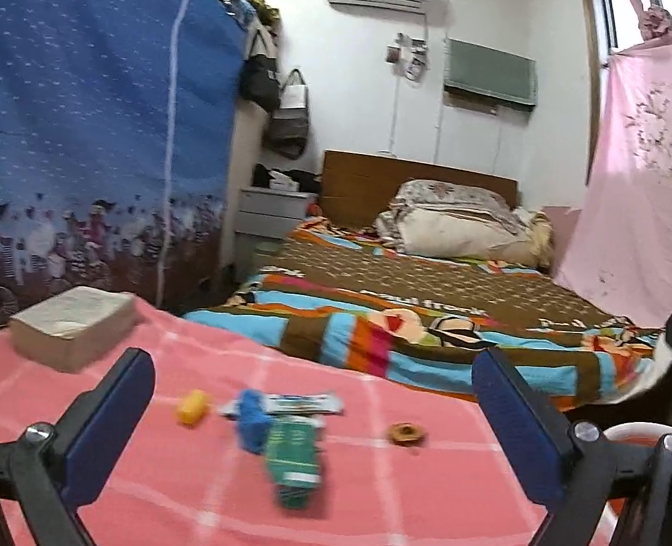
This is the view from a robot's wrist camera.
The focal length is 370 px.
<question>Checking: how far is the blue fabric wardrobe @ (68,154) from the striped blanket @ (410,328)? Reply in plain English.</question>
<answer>I'd say 85.6 cm.</answer>
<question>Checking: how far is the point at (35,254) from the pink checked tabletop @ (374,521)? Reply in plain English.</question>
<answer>I'd say 82.5 cm.</answer>
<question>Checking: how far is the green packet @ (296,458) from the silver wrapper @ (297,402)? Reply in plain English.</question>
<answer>I'd say 9.3 cm.</answer>
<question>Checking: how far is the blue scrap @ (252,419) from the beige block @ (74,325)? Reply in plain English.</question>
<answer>I'd say 19.4 cm.</answer>
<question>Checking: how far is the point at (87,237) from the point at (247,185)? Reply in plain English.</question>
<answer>I'd say 158.6 cm.</answer>
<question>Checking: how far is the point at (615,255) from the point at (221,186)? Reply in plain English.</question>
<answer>I'd say 185.1 cm.</answer>
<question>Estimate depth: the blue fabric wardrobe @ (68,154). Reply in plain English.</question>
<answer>Approximately 66.3 cm.</answer>
